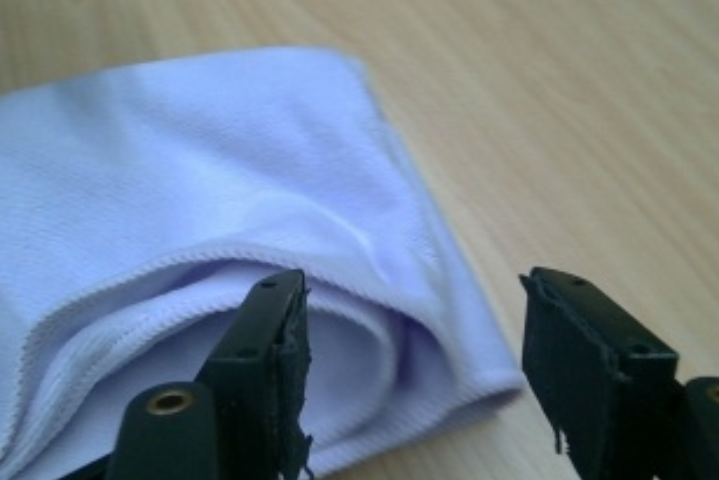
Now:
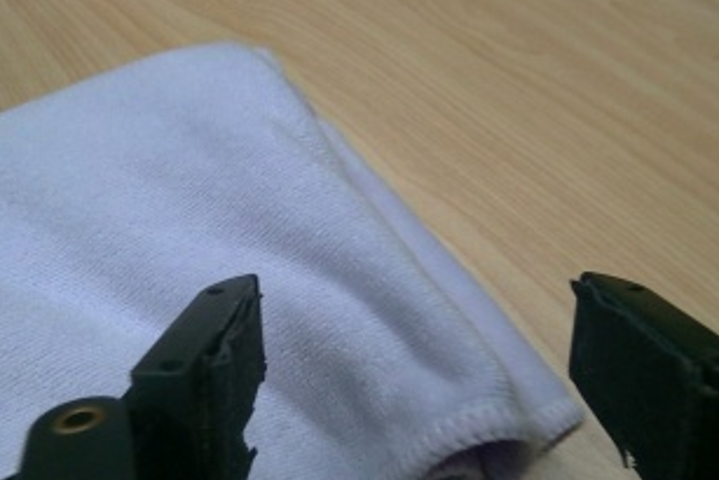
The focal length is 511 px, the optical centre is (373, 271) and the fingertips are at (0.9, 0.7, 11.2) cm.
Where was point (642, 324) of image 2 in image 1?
[575, 315]
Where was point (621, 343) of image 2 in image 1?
[559, 334]
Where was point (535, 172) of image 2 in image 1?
[549, 201]
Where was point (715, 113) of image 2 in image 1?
[718, 185]
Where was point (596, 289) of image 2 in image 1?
[541, 283]
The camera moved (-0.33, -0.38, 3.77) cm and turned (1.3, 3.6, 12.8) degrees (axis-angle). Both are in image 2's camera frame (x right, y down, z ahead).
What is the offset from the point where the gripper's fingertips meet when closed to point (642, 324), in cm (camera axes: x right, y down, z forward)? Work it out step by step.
Match in image 1: (575, 315)
Lens distortion: small
Corrected for the turn = (575, 315) rotated by (-1.3, -3.6, -12.8) degrees = (545, 284)
Parallax in x = 545 − 642 = -97 px
Pixels from centre = 545 − 373 = 172 px
Depth = (focal length × move right − pixels from centre × move ahead) ÷ parallax = (511 × (-0.33) − 172 × 3.77) ÷ (-97) = (-168.63 − 648.44) ÷ (-97) = -817.07 ÷ (-97) = 8.4 cm
Right of the camera = (x − centre x) × depth ÷ focal length = (642 − 373) × 8.4 ÷ 511 = 4.4 cm
Down from the camera = (y − centre y) × depth ÷ focal length = (324 − 271) × 8.4 ÷ 511 = 0.9 cm
From the fingertips = (right, down, depth) − fingertips = (4.4, 0.9, 8.4) − (0.9, 0.7, 11.2) = (3.5, 0.2, -2.8) cm
Between the fingers? maybe
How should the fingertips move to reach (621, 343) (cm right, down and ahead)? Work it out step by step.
Match in image 1: (559, 334)
Lens distortion: small
Corrected for the turn = (559, 334) rotated by (-1.3, -3.6, -12.8) degrees = (534, 306)
Parallax in x = 534 − 621 = -87 px
Pixels from centre = 534 − 373 = 161 px
Depth = (focal length × move right − pixels from centre × move ahead) ÷ parallax = (511 × (-0.33) − 161 × 3.77) ÷ (-87) = (-168.63 − 606.97) ÷ (-87) = -775.6 ÷ (-87) = 8.9 cm
Right of the camera = (x − centre x) × depth ÷ focal length = (621 − 373) × 8.9 ÷ 511 = 4.3 cm
Down from the camera = (y − centre y) × depth ÷ focal length = (343 − 271) × 8.9 ÷ 511 = 1.3 cm
From the fingertips = (right, down, depth) − fingertips = (4.3, 1.3, 8.9) − (0.9, 0.7, 11.2) = (3.4, 0.6, -2.3) cm
Between the fingers? maybe
